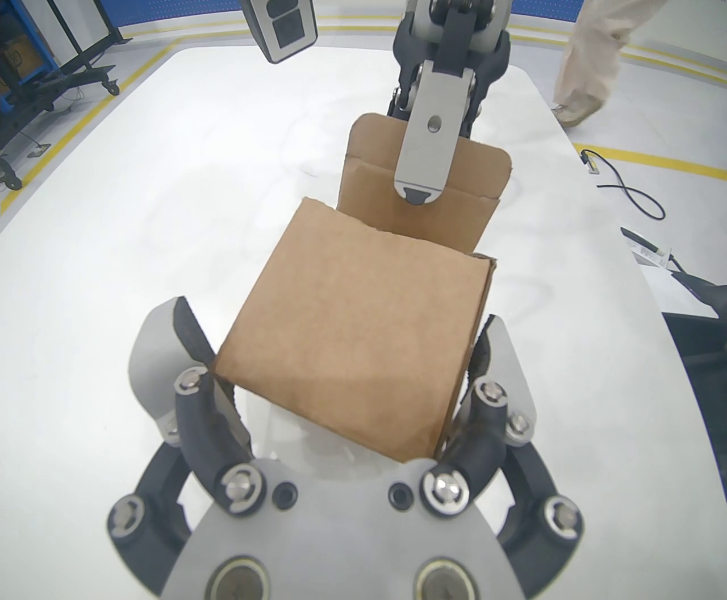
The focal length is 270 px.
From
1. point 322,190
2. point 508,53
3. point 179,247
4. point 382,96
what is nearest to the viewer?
point 508,53

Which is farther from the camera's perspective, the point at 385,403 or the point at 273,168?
the point at 273,168

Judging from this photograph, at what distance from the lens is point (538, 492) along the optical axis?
6.6cm

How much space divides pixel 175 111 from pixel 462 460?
0.468 metres

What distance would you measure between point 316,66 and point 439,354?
49.1 cm

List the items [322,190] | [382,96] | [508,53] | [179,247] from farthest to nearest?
[382,96]
[322,190]
[179,247]
[508,53]

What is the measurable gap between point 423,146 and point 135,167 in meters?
0.317

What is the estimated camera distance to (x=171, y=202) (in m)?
0.250

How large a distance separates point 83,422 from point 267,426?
0.114 m

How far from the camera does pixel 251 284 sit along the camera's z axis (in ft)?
0.675

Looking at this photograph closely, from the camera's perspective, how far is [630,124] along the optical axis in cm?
141.0

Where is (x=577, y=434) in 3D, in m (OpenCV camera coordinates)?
(0.138, 0.078, 0.155)

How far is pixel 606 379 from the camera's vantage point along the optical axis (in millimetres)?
172

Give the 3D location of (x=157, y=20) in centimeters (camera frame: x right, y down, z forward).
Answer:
(-177.9, -267.1, 225.3)

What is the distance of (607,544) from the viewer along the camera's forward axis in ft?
0.415

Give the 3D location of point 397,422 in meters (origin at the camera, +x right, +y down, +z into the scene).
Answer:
(0.016, 0.038, 0.087)

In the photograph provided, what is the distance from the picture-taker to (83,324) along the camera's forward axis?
0.187 m

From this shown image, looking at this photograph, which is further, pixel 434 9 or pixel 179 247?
pixel 179 247

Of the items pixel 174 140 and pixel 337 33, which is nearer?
pixel 174 140

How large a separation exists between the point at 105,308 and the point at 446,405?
23.8 centimetres

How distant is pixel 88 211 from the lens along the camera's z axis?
0.245 metres

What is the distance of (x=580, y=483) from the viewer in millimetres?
142

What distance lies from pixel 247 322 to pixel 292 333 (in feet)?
0.059
